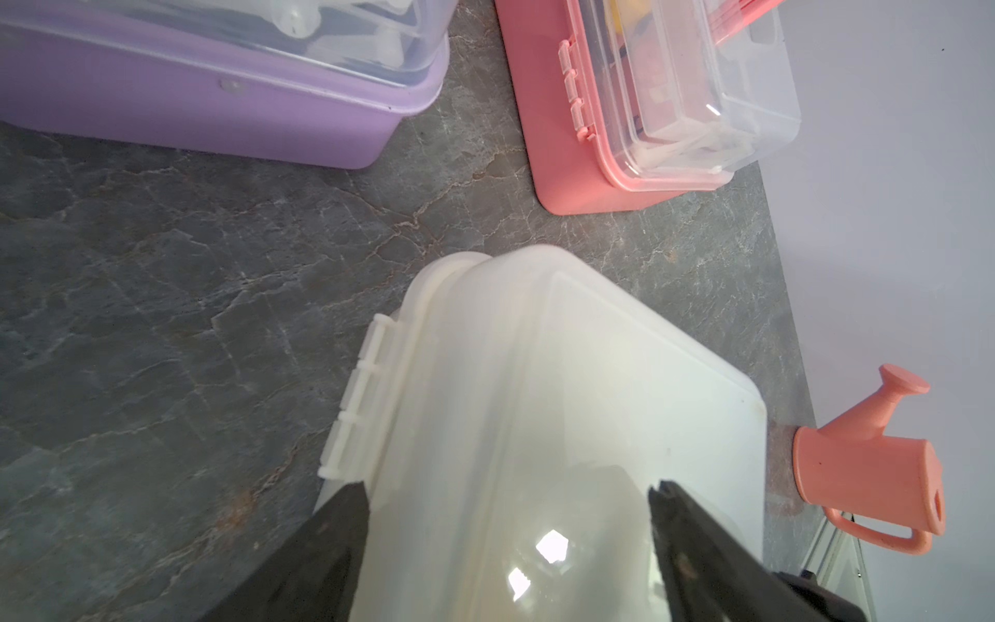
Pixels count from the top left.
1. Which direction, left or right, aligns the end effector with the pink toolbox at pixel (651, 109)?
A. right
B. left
A.
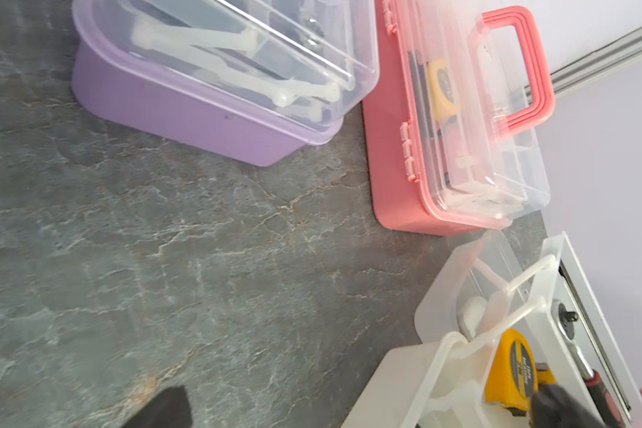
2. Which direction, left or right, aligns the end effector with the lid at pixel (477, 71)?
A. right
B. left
A.
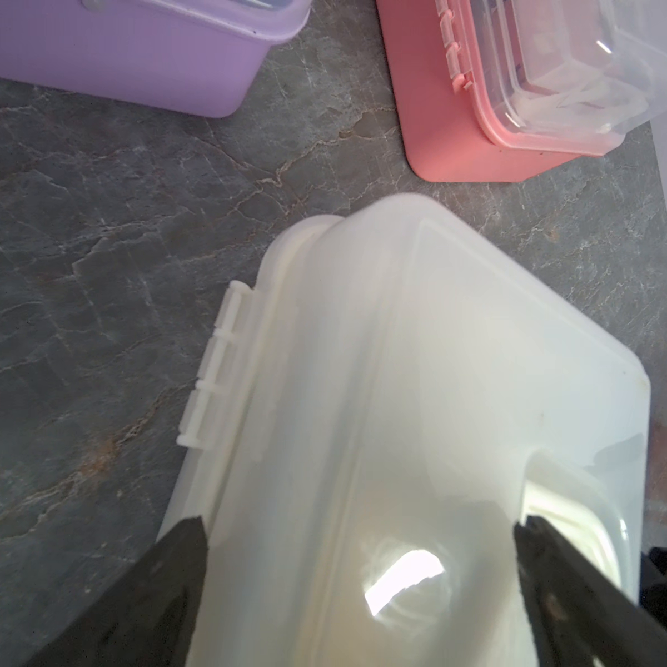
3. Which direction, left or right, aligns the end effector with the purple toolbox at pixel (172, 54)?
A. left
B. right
A.
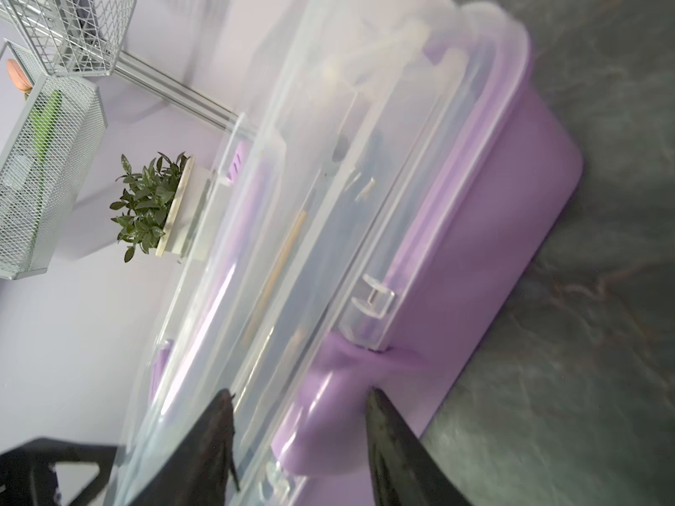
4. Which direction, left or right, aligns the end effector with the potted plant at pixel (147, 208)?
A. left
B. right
A.
